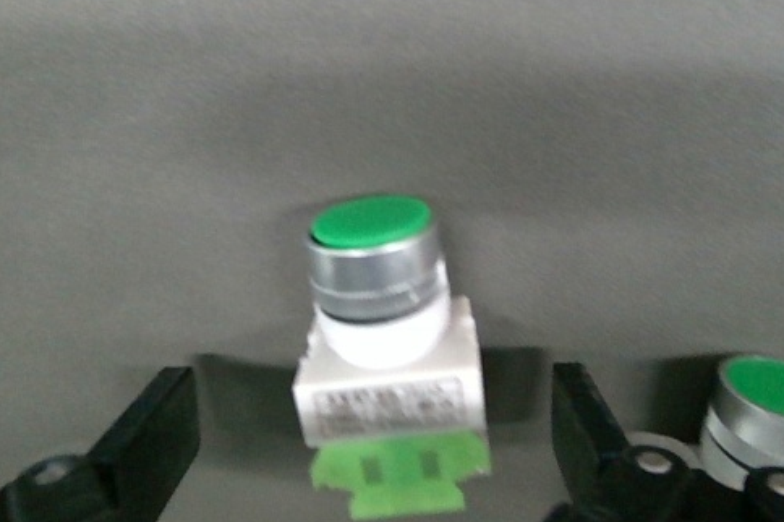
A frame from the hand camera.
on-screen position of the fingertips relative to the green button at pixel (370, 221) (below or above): below
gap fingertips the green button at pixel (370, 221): 6.3 cm
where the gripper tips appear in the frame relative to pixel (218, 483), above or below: above
